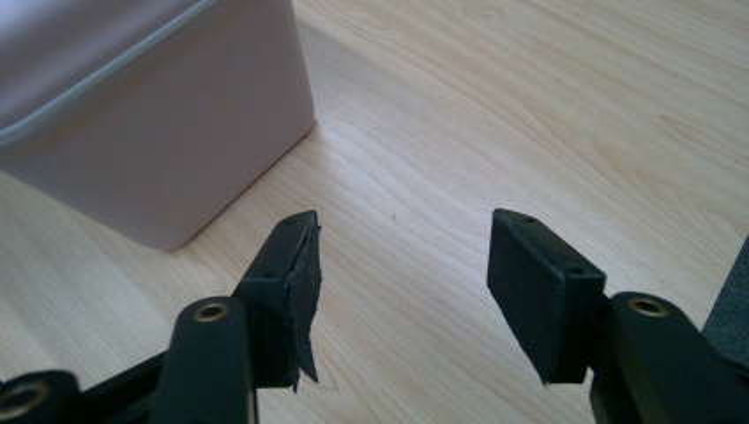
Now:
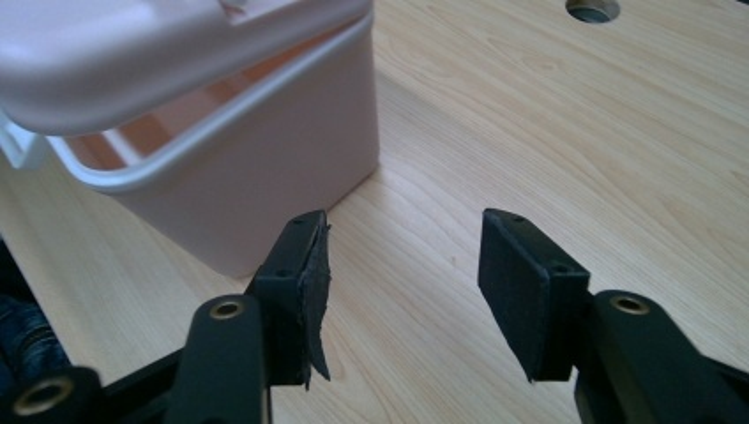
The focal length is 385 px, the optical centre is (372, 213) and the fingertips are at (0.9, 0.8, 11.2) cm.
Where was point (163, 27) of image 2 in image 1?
out of view
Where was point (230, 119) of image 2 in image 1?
[119, 63]
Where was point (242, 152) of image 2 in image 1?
[145, 106]
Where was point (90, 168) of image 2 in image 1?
out of view
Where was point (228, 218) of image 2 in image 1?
[143, 184]
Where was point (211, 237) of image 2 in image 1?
[125, 206]
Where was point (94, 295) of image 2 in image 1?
[6, 282]
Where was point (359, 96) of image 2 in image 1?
[278, 43]
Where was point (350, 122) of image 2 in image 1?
[273, 74]
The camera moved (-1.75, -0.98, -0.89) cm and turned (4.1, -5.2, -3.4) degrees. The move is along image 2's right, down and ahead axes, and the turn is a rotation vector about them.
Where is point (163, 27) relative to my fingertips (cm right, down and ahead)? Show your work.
Same point in image 1: out of view, so can't triangulate
Estimated depth ≈ 12.5 cm
Right of the camera = (x - centre x) * depth / focal length = (163 - 372) * 12.5 / 385 = -6.8 cm
Down from the camera = (y - centre y) * depth / focal length = (27 - 213) * 12.5 / 385 = -6.0 cm
Offset = (right, down, depth) - fingertips = (-6.8, -6.0, 12.5) - (0.9, 0.8, 11.2) = (-7.7, -6.8, 1.3) cm
Between the fingers? no
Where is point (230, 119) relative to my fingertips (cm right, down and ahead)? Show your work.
Same point in image 1: (119, 63)
Lens distortion: small
With the camera's turn undone = (119, 63) rotated by (-4.1, 5.2, 3.4) degrees = (179, 88)
Disparity in x = 179 - 230 = -51 px
Pixels from centre = 179 - 372 = -193 px
Depth = (focal length * move right - pixels from centre * move ahead) / disparity = (385 * (-1.75) - (-193) * (-0.89)) / (-51) = (-673.75 - 171.77) / (-51) = -845.52 / (-51) = 16.6 cm
Right of the camera = (x - centre x) * depth / focal length = (230 - 372) * 16.6 / 385 = -6.1 cm
Down from the camera = (y - centre y) * depth / focal length = (119 - 213) * 16.6 / 385 = -4.1 cm
Offset = (right, down, depth) - fingertips = (-6.1, -4.1, 16.6) - (0.9, 0.8, 11.2) = (-7.0, -4.9, 5.4) cm
Between the fingers? no
